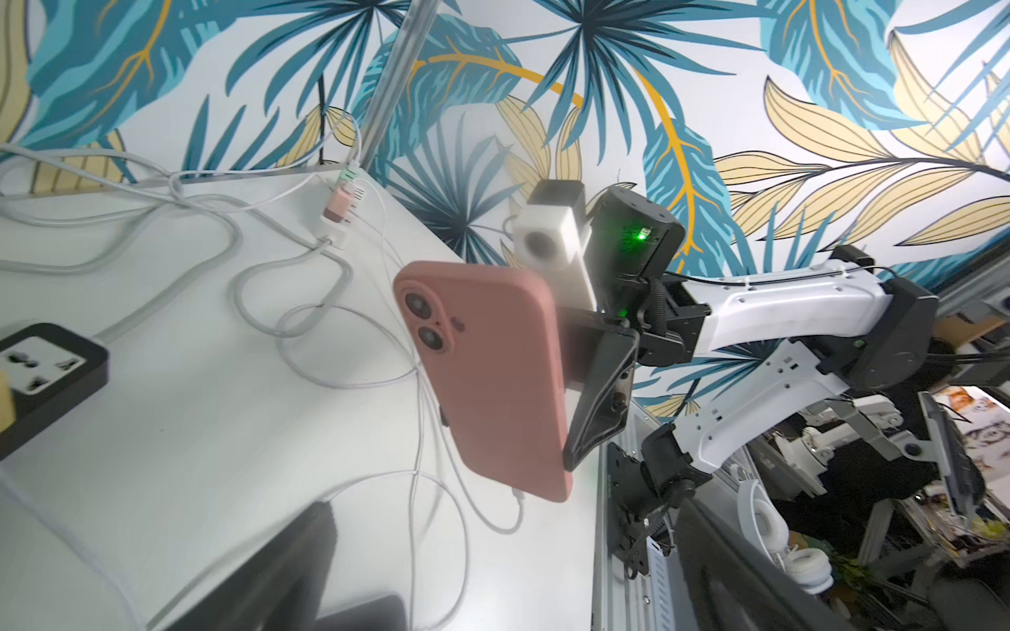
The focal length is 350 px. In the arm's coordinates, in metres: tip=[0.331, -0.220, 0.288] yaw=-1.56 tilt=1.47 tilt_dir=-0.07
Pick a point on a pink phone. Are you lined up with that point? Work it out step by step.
Pink phone: at (491, 356)
Where the gripper would land if lowered vertically: below the picture
Error right in the picture ~ 0.001 m
Error up in the picture ~ 0.072 m
Picture right, in the arm's axes = (cos(yaw), sin(yaw)) = (cos(-1.56), sin(-1.56)) = (0.011, -1.000)
Picture up, in the arm's axes = (-sin(yaw), cos(yaw)) = (1.000, 0.011)
Move = error right * picture right + error up * picture up = 0.001 * (0.011, -1.000) + 0.072 * (1.000, 0.011) = (0.072, 0.000) m
Goal = tip + move = (0.331, -0.220) + (0.072, 0.000) = (0.403, -0.220) m
Length of the move = sqrt(0.072**2 + 0.000**2) = 0.072 m
Lined up (within 0.02 m)? 0.072 >= 0.02, so no
